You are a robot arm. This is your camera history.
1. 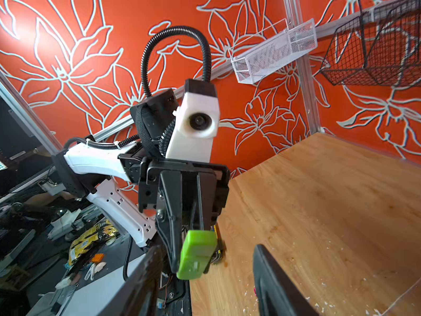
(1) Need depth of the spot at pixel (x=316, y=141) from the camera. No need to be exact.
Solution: 0.79 meters
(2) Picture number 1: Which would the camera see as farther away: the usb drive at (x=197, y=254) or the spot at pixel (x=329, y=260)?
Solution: the spot at pixel (x=329, y=260)
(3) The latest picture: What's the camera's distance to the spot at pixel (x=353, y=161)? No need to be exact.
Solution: 0.61 meters
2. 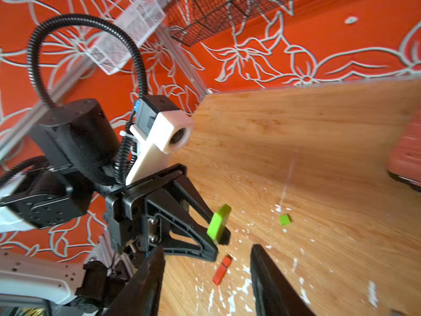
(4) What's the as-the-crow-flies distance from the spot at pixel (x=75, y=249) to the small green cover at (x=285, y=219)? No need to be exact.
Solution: 0.80 meters
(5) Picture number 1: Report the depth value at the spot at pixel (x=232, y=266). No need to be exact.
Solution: 0.50 meters
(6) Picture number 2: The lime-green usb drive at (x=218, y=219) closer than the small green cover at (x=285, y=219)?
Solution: yes
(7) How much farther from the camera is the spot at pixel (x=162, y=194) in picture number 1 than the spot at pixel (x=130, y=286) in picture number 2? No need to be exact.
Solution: 0.11 meters
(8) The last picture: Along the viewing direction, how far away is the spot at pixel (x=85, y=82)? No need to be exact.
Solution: 0.61 meters
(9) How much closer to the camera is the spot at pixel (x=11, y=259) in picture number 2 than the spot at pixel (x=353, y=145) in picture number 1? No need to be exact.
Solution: 0.33 meters
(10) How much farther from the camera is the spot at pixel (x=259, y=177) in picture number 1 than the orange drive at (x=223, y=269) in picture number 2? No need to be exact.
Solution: 0.37 meters
